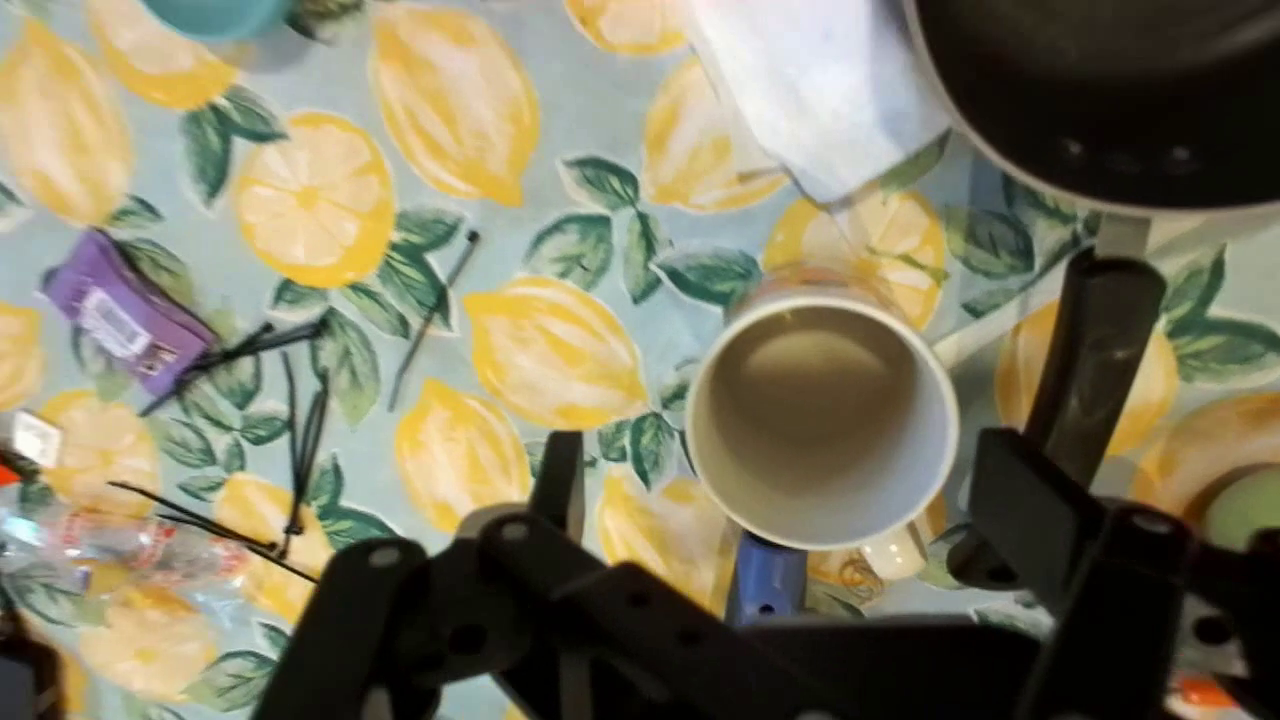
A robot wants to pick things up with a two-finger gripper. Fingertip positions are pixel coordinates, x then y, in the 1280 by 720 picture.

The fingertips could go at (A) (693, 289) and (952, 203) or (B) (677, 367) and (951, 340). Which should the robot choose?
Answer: B

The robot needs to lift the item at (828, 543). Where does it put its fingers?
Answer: [[682, 417], [949, 348]]

